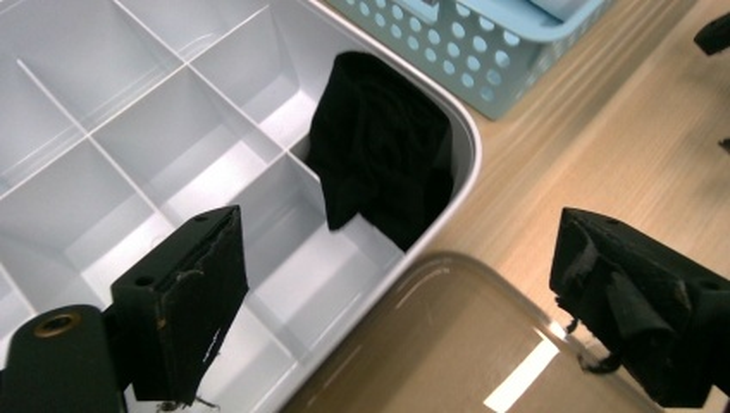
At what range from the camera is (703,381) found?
65 millimetres

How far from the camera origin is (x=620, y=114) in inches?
9.92

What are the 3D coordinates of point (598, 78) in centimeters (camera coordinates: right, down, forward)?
(16.5, -9.1, 26.3)

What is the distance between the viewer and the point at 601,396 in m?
0.19

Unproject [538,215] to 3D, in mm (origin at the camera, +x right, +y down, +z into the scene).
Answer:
(105, 6, 226)

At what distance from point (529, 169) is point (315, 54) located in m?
0.15

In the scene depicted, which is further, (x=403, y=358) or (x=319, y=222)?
(x=319, y=222)

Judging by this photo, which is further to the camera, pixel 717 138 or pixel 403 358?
pixel 717 138

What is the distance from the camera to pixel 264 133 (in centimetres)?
18.6

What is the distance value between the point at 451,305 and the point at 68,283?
0.20m

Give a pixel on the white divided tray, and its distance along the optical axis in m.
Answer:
(129,129), 0.199 m

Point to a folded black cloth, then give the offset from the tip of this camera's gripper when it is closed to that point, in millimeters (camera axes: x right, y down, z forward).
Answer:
[379, 162], offset (-3, -26, 44)

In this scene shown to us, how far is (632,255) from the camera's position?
0.244 ft

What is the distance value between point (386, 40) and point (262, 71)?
90 millimetres

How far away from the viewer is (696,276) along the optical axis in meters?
0.07

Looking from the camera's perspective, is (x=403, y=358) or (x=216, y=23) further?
(x=216, y=23)

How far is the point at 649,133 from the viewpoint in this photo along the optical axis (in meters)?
0.25

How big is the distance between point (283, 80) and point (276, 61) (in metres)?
0.01

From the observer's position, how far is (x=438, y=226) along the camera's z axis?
142 millimetres
